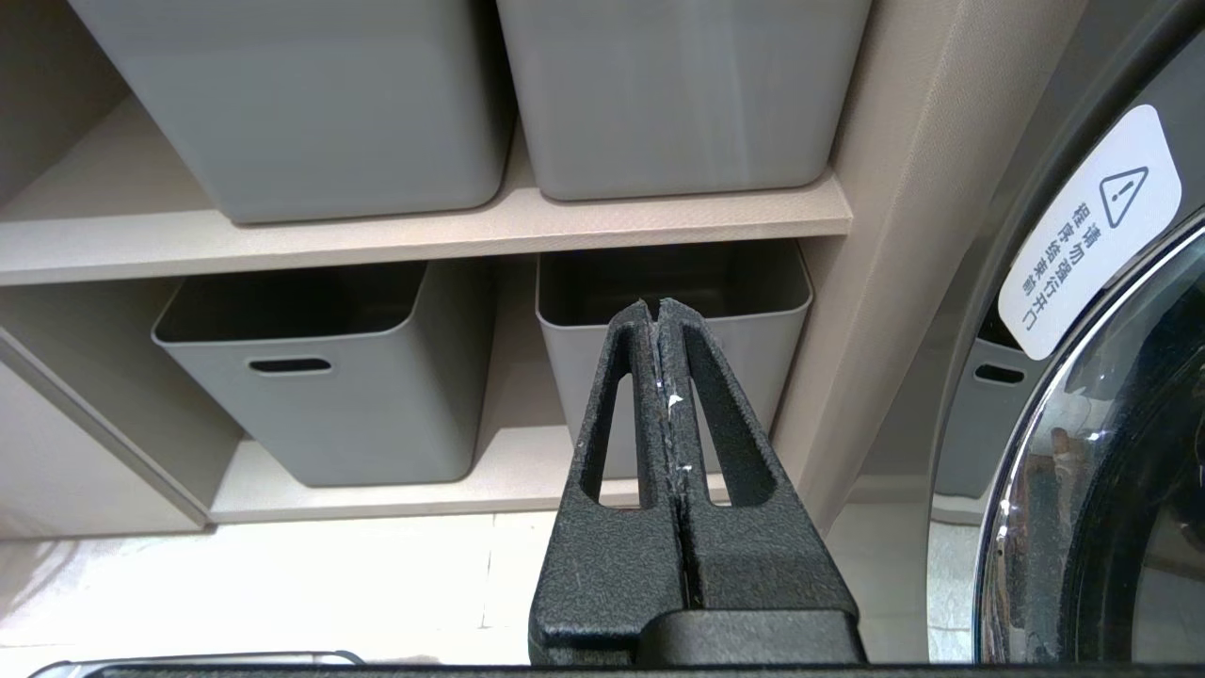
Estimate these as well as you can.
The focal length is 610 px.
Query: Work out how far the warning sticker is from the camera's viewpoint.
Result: The warning sticker lies at roughly 21.8 cm from the camera.
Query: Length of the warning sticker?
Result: The real-world length of the warning sticker comes to approximately 9.2 cm.
